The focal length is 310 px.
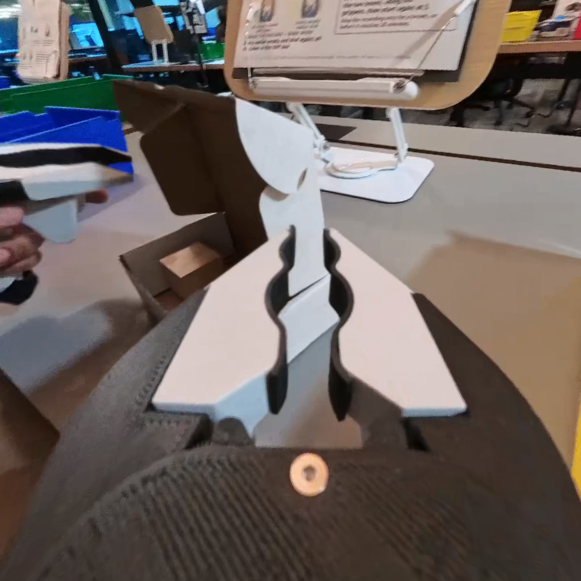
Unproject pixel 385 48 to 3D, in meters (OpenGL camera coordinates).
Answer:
(0.100, 0.253, -0.296)

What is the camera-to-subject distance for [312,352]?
0.245m

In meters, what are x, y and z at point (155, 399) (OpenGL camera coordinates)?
(-0.027, -0.022, -0.070)

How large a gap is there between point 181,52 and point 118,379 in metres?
3.120

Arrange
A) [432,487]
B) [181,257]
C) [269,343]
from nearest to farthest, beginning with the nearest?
1. [432,487]
2. [269,343]
3. [181,257]

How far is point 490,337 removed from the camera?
0.235m

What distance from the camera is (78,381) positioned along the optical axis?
0.253m

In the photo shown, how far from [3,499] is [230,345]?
284mm

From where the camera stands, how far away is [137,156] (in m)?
0.640

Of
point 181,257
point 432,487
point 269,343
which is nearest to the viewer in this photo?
point 432,487

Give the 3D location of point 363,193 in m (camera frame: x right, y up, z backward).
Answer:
(0.104, 0.139, -0.422)

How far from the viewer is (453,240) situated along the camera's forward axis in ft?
1.070

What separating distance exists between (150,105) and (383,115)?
2.807 metres

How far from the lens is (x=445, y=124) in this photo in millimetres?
2832

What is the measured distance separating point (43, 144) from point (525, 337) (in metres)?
0.410

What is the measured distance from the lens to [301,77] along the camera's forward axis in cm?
35.6

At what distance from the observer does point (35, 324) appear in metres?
0.304

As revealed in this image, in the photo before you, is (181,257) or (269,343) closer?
(269,343)

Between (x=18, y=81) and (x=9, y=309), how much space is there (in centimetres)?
543.1

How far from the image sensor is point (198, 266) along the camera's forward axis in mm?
269

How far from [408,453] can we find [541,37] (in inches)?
80.25
